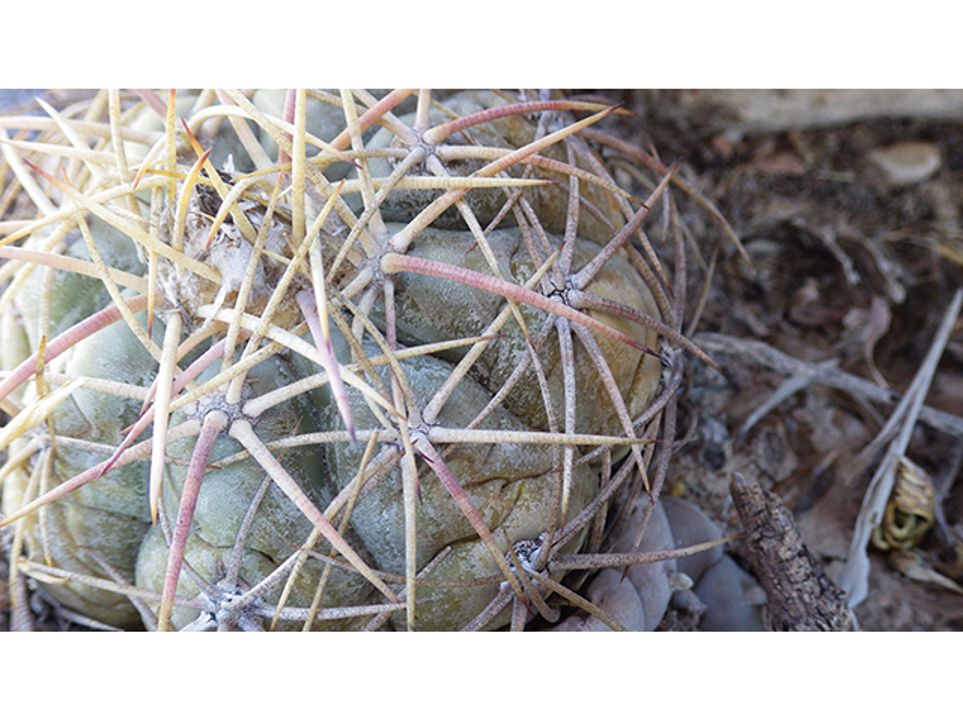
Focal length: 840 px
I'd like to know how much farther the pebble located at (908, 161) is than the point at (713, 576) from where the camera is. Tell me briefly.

Around 1.9 inches deeper.

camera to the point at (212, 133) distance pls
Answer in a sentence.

Its depth is about 6.1 inches.

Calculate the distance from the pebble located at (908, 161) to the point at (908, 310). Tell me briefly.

About 1.6 inches.

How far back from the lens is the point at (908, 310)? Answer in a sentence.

It's 9.5 inches away.

